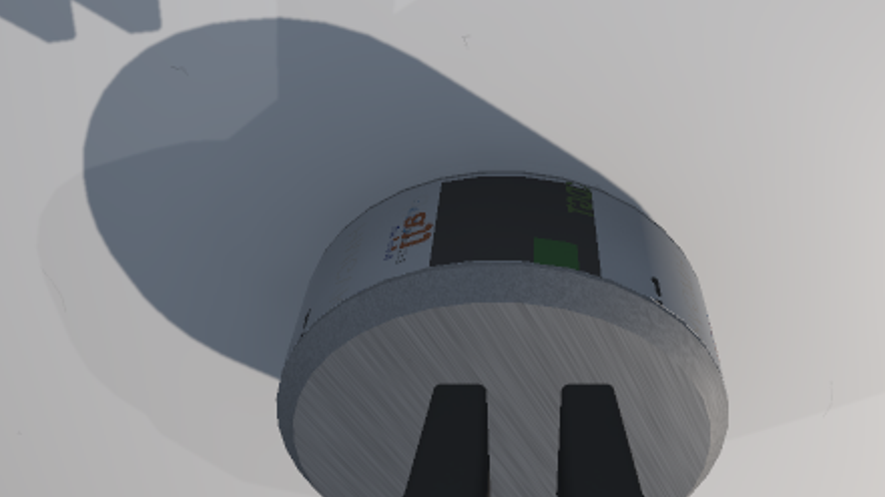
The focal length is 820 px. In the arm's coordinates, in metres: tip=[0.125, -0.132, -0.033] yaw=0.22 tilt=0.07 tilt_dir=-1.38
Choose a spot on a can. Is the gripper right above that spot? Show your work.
Can: pixel (508, 325)
Where the gripper would land: (524, 344)
Offset right in the picture ≈ -0.002 m
Offset up in the picture ≈ 0.005 m
Picture right, in the arm's axes = (cos(yaw), sin(yaw)) = (cos(0.22), sin(0.22)) = (0.976, 0.218)
Picture up, in the arm's axes = (-sin(yaw), cos(yaw)) = (-0.218, 0.976)
Move = offset right × picture right + offset up × picture up = -0.002 × (0.976, 0.218) + 0.005 × (-0.218, 0.976) = (-0.003, 0.004) m
Goal = tip + move = (0.125, -0.132) + (-0.003, 0.004) = (0.122, -0.128) m
Distance to move = √((-0.003)² + 0.004²) = 0.005 m
Lined up (within 0.02 m)? 0.005 < 0.02, so yes
